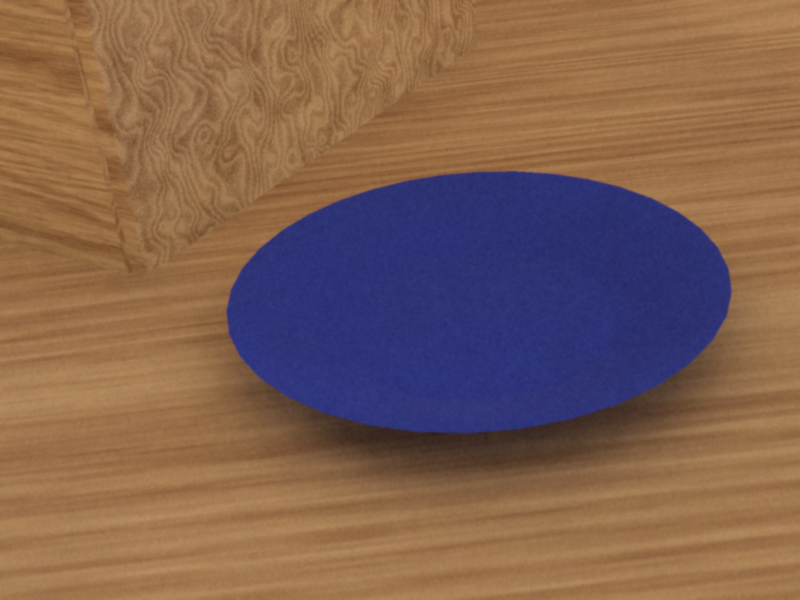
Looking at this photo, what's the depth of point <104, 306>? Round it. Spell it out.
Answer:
twenty-one inches
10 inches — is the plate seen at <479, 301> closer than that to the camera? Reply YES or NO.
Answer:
NO
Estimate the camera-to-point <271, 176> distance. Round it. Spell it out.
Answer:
twenty-four inches
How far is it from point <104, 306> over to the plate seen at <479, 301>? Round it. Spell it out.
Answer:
seven inches
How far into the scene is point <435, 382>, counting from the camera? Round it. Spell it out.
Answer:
seventeen inches
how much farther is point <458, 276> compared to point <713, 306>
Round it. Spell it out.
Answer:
three inches
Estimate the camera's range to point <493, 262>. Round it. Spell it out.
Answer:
twenty inches
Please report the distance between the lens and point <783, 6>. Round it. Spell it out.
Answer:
thirty-one inches
